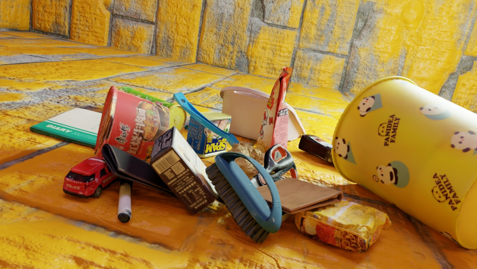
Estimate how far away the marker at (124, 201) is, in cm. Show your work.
Edges: (125, 179), (124, 223)
Physical span parallel to the image plane ≈ 6.2 cm
Apparent span = √((125 - 124)² + (223 - 179)²) = 44 px
Focal length ≈ 400 px
Depth = focal length · physical span / apparent span = 400 · 6.2 / 44 = 56.4 cm
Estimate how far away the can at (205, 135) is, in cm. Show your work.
Edges: (208, 111), (208, 157)
Physical span parallel to the image plane ≈ 9.7 cm
Apparent span = 157 - 111 = 46 px
Depth = focal length · physical span / apparent span = 400 · 9.7 / 46 = 84.3 cm
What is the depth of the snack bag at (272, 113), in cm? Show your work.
Edges: (284, 67), (278, 144)
Physical span parallel to the image plane ≈ 15.7 cm
Apparent span = √((284 - 278)² + (144 - 67)²) = 77 px
Depth = focal length · physical span / apparent span = 400 · 15.7 / 77 = 81.6 cm
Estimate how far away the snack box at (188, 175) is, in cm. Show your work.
Edges: (157, 138), (209, 205)
Physical span parallel to the image plane ≈ 12.9 cm
Apparent span = √((209 - 157)² + (205 - 138)²) = 85 px
Depth = focal length · physical span / apparent span = 400 · 12.9 / 85 = 60.7 cm
